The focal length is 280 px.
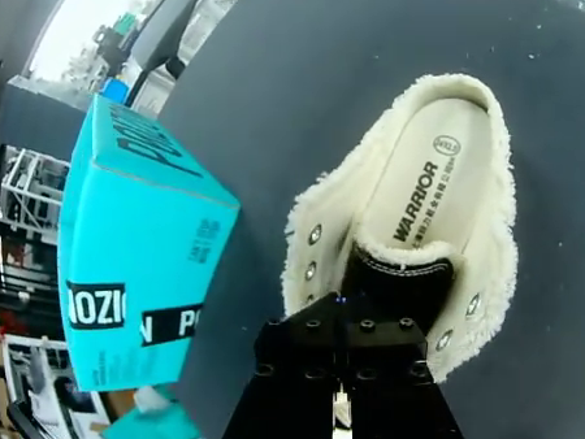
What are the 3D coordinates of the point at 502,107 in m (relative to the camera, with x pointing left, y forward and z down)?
(-0.145, 0.139, -0.078)

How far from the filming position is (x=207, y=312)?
0.292 metres

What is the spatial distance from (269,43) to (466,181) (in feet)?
1.040

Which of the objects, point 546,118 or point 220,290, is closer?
point 546,118

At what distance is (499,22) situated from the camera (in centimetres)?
13.8

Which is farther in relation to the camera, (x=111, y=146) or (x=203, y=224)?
(x=203, y=224)

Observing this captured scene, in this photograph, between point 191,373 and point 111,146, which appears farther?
point 191,373

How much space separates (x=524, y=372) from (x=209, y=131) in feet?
1.361

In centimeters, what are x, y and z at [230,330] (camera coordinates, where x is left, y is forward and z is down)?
(6.7, 26.5, 11.5)

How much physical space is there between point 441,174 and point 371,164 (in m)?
0.045

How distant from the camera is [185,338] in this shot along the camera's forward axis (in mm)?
298

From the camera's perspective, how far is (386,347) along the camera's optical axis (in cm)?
7.4

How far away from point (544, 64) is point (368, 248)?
20.0cm

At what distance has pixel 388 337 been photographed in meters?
0.078

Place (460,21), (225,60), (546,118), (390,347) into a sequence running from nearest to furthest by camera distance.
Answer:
(390,347)
(546,118)
(460,21)
(225,60)

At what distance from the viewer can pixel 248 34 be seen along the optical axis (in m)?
0.361

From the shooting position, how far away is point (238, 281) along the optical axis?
0.266m

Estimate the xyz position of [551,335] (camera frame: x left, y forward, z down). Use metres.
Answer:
(-0.153, 0.100, 0.079)

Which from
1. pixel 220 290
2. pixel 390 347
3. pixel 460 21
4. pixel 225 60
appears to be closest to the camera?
pixel 390 347

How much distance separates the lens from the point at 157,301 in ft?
0.811

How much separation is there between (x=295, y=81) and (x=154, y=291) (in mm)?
259

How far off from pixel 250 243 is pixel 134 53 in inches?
65.48

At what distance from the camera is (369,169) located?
0.136 m
